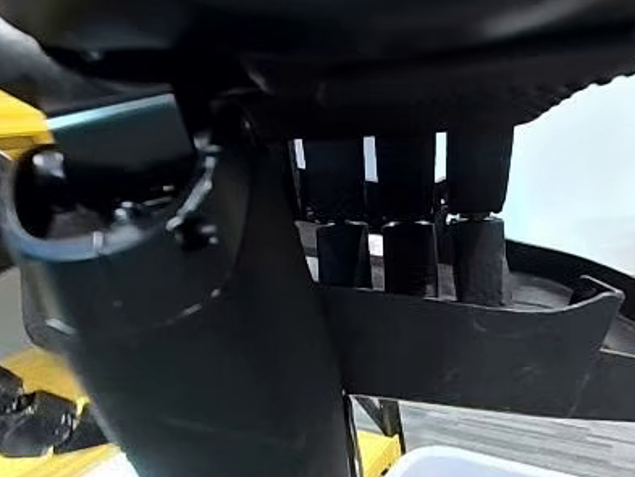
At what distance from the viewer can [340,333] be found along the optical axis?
10.2cm

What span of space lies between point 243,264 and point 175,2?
0.031 metres

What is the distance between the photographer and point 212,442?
0.073m

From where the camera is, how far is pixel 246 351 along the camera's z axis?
7.0cm

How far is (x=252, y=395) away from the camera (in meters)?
0.072

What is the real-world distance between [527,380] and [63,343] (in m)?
0.089

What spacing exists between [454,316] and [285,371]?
4.5 centimetres

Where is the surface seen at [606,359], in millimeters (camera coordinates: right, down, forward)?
(63, 27, 102)

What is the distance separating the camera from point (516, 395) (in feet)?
0.345

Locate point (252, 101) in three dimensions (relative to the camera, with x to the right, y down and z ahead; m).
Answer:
(-0.008, -0.018, 0.064)

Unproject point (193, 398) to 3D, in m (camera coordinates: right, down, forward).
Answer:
(-0.018, 0.023, 0.070)

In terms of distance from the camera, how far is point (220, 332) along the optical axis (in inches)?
2.65

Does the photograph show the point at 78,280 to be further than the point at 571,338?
No

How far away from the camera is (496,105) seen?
0.224 feet

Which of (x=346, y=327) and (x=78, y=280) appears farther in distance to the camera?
(x=346, y=327)

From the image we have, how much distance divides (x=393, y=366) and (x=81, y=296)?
0.065 metres

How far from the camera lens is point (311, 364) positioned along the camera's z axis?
7.9 centimetres

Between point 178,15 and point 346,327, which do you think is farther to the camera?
point 346,327

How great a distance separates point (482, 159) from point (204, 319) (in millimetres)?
67

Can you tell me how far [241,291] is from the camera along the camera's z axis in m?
0.067

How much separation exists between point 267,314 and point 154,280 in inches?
0.65
